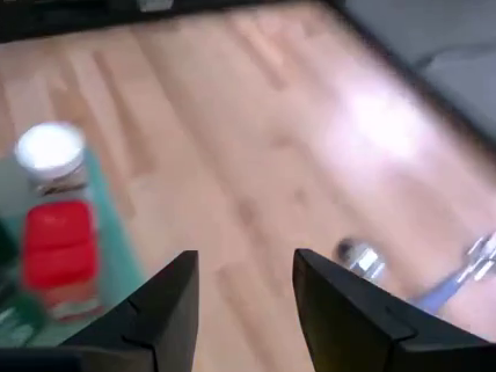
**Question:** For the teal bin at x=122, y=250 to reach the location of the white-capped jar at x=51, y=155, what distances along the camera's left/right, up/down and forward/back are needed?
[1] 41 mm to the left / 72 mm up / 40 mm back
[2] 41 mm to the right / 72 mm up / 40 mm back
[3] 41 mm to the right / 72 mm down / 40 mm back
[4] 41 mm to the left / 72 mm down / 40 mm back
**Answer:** 1

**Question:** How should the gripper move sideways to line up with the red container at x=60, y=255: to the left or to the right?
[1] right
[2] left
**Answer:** 2

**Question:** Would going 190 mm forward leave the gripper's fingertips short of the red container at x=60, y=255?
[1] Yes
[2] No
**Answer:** 2

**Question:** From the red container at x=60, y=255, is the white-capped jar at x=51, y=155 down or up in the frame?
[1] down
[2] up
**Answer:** 2

